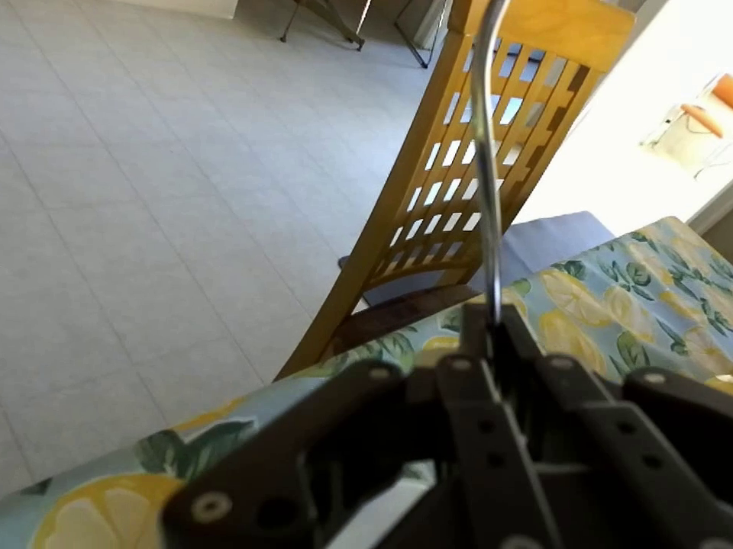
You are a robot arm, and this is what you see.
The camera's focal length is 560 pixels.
How far from the wooden chair located at x=447, y=198 is the spot at x=193, y=135?
(a) 2.1 ft
(b) 1.2 ft
(c) 3.8 ft
(c) 3.8 ft

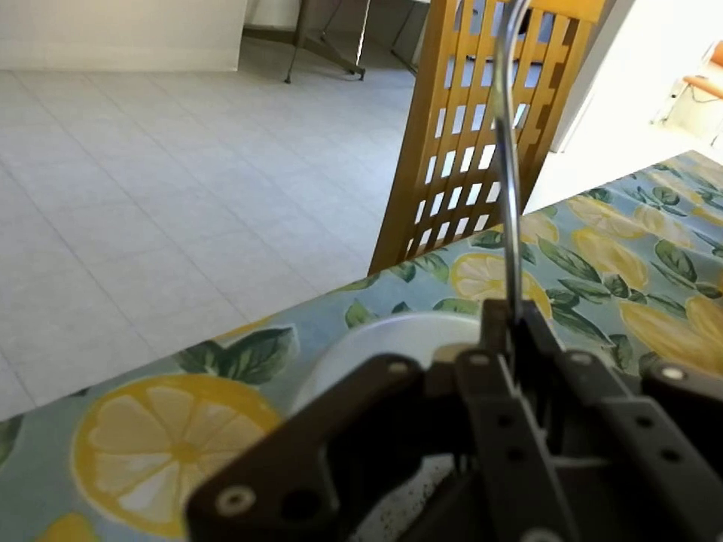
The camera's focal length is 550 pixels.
How far from the spot at x=276, y=324 is the spot at x=88, y=470 in feet?
0.4 ft

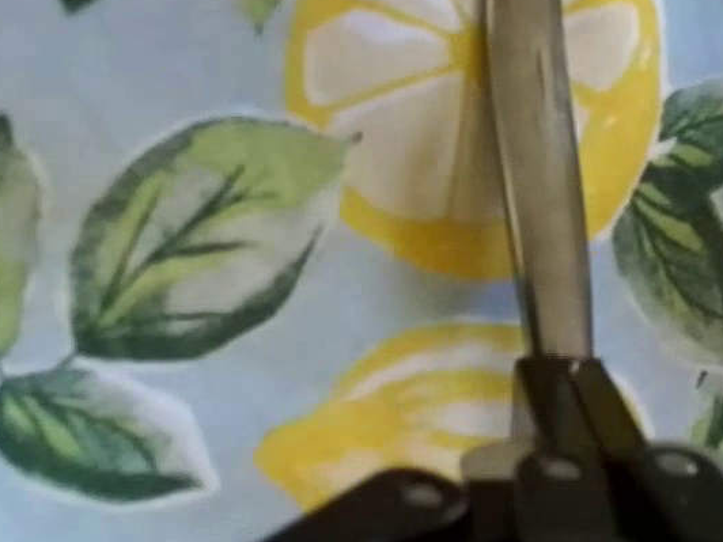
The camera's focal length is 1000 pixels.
How far from the spot at x=722, y=496 is the spot at x=469, y=118?
(a) 0.2 ft
(b) 0.3 ft
(b) 0.3 ft

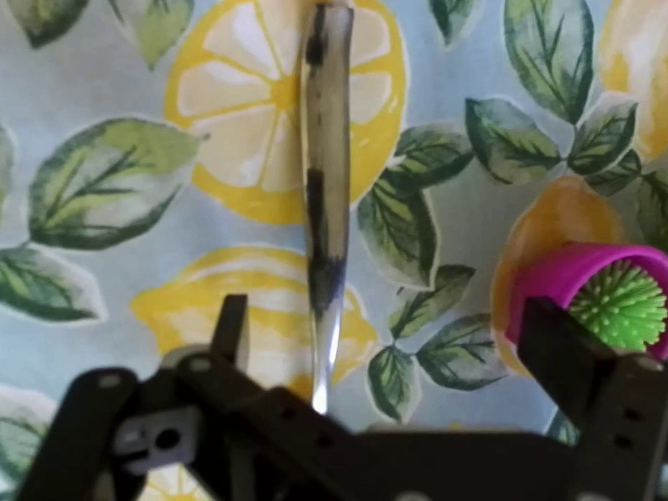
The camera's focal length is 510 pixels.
How far from the spoon located at x=325, y=194 is the spot at x=577, y=110?
(a) 0.6 ft
(b) 1.6 ft
(c) 0.3 ft
(d) 0.9 ft
(c) 0.3 ft

